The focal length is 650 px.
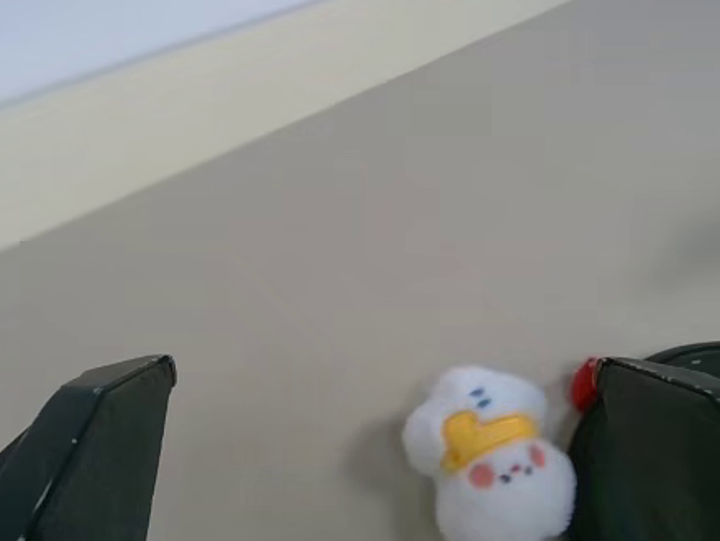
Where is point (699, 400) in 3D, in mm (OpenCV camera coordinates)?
(40, 16, 78)

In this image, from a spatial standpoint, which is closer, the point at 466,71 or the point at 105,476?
the point at 105,476

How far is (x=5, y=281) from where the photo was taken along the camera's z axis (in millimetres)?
326

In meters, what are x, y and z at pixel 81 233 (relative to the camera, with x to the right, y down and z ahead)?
(-0.155, -0.020, 0.357)

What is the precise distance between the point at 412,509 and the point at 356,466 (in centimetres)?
2.6

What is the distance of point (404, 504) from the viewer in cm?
23.0

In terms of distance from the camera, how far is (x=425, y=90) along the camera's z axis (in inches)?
19.20

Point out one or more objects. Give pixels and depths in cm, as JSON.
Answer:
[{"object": "small white plush", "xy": [491, 458], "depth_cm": 21.5}]

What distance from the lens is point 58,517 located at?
60 mm

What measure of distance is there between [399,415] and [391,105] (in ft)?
0.894

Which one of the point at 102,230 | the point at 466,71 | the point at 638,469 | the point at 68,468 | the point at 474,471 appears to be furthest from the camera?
the point at 466,71

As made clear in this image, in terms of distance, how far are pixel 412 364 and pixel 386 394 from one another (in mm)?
20

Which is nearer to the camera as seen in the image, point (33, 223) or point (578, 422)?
point (578, 422)

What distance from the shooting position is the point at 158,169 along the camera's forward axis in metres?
0.406

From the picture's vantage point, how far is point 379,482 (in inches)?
9.33

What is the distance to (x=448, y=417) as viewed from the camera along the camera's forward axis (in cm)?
23.0

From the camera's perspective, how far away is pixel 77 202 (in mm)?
381
